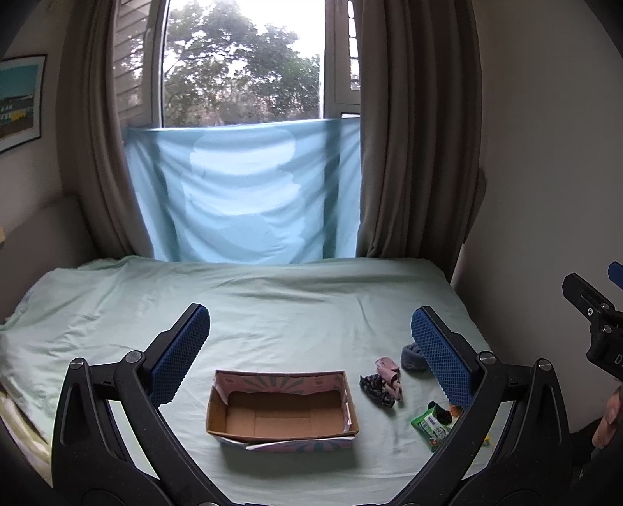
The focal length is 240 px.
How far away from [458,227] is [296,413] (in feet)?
3.269

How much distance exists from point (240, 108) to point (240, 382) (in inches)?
42.86

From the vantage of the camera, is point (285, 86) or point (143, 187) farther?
point (143, 187)

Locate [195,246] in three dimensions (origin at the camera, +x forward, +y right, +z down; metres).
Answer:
(1.254, -0.654, 0.042)

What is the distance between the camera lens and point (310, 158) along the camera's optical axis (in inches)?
41.85

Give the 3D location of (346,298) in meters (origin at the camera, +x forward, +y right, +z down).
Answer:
(0.853, 0.130, 0.214)

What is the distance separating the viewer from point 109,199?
87.1 centimetres

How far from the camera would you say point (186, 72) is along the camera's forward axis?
2.820ft

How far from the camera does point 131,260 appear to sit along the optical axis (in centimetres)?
98.2

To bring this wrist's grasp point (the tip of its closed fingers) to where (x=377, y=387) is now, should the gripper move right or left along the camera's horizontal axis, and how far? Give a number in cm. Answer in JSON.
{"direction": "right", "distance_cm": 17.0}

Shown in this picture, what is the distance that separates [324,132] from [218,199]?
0.607 meters

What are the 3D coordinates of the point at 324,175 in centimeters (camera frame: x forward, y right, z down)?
(110.6, 6.4, -30.3)

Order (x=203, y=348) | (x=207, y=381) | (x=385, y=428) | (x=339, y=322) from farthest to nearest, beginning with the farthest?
1. (x=339, y=322)
2. (x=203, y=348)
3. (x=207, y=381)
4. (x=385, y=428)

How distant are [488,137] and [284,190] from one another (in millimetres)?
977

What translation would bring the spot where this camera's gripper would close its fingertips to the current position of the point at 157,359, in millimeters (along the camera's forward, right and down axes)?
(-62, -58, 11)

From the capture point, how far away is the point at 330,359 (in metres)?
0.630

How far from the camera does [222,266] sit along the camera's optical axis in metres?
0.992

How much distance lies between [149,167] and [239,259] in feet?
2.398

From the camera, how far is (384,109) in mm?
761

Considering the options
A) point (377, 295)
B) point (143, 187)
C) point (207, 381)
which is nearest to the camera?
point (207, 381)

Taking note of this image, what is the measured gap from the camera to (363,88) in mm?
760

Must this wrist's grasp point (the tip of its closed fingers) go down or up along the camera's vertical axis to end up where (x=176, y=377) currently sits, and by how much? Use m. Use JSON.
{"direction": "down", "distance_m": 0.023}

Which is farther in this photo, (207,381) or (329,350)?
(329,350)

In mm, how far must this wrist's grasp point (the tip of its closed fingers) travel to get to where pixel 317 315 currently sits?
694

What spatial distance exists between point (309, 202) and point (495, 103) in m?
0.995

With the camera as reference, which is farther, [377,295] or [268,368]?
[377,295]

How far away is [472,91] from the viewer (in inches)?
27.53
